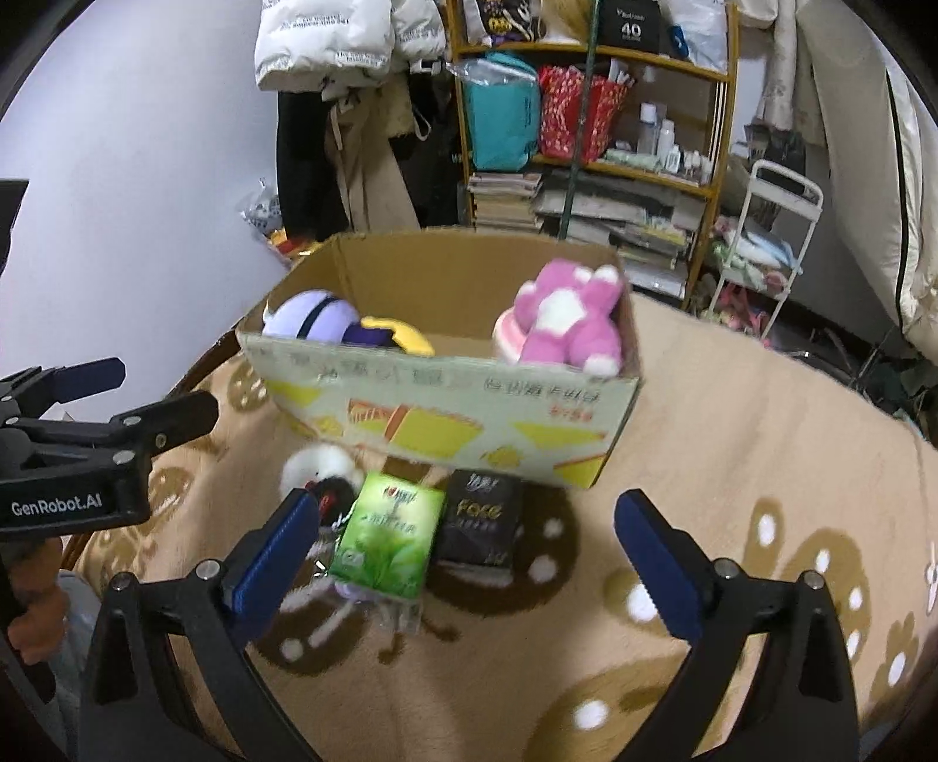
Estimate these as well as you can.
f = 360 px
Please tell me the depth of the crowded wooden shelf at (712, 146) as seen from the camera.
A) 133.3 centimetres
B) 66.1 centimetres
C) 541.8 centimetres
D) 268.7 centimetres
B) 66.1 centimetres
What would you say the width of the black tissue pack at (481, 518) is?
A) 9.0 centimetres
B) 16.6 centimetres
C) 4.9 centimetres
C) 4.9 centimetres
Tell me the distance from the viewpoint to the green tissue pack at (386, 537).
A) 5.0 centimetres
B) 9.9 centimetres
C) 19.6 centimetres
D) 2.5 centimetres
C) 19.6 centimetres
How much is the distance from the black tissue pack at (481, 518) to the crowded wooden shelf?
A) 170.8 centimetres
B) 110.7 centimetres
B) 110.7 centimetres
